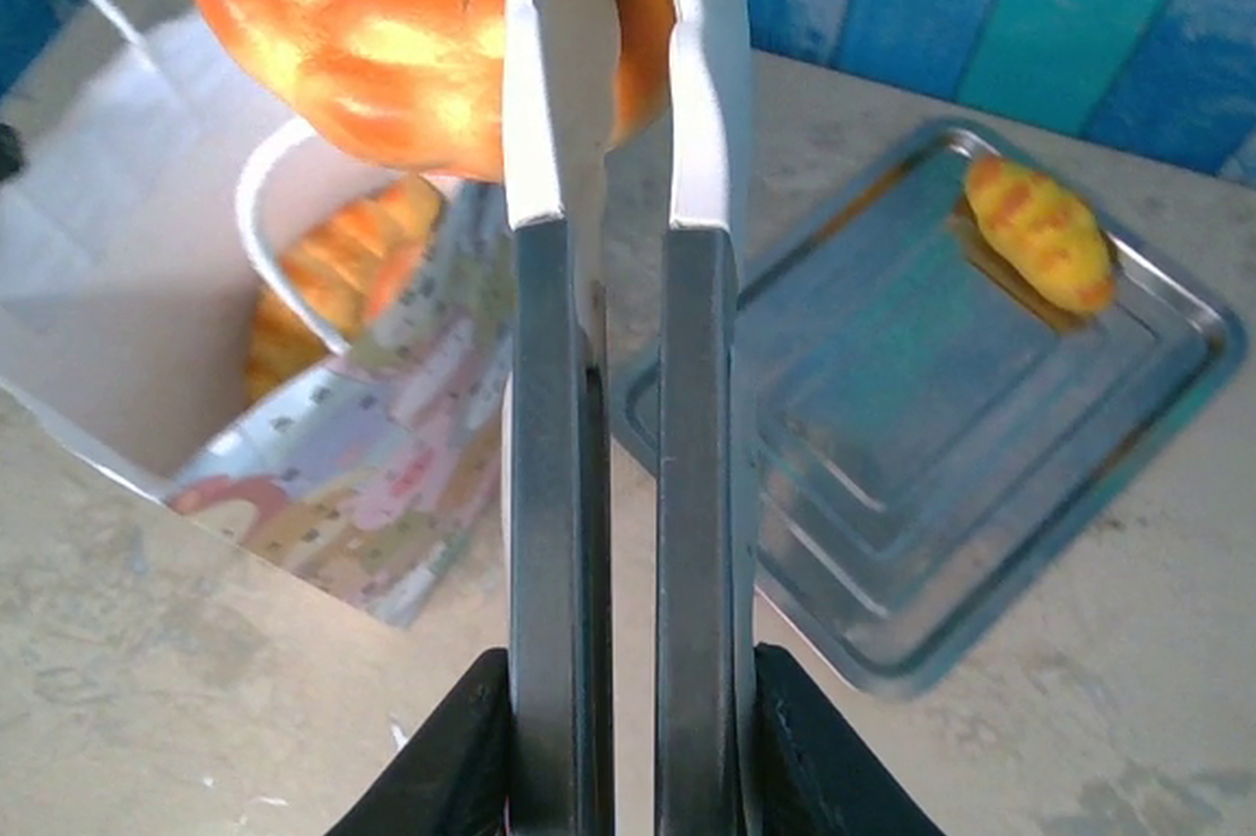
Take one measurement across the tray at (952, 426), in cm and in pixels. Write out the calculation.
Actual span ≈ 25.9 cm
Opposite edges: (779, 244), (1076, 531)
Apparent span = sqrt((1076 - 779)^2 + (531 - 244)^2) = 413 px
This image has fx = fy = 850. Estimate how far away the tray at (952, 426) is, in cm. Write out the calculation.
Distance = focal length * actual span / apparent span = 850 * 25.9 / 413 = 53.3 cm
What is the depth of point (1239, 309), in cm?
55.0
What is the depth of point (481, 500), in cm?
50.7
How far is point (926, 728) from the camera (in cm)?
46.3
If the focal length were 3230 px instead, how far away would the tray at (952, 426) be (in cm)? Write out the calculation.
Distance = focal length * actual span / apparent span = 3230 * 25.9 / 413 = 202.6 cm
